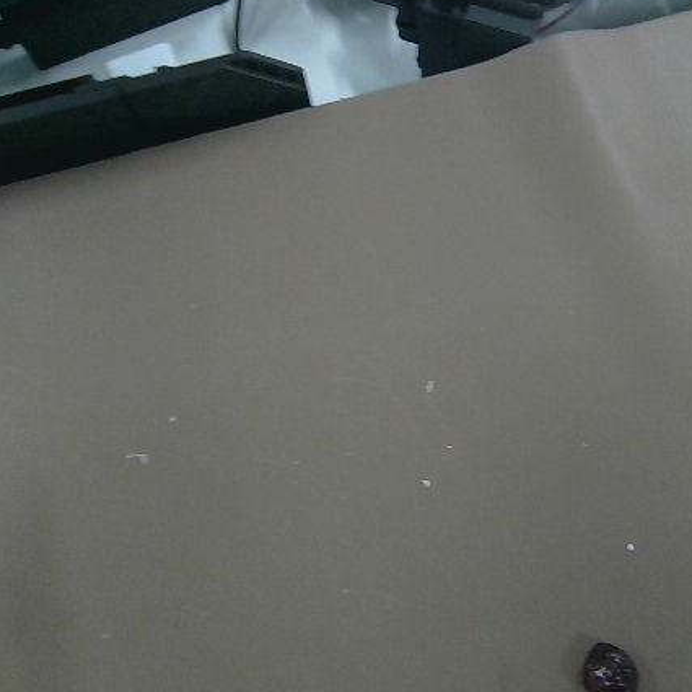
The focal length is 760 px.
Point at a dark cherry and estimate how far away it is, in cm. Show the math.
Pixel: (611, 666)
Endpoints: (582, 666), (635, 666)
Apparent size = 635 − 582 = 53 px
Real size ≈ 2.8 cm
Depth = focal length × real size / apparent size = 760 × 2.8 / 53 = 40.2 cm
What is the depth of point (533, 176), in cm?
49.0
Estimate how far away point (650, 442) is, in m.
0.439
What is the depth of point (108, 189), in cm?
48.2
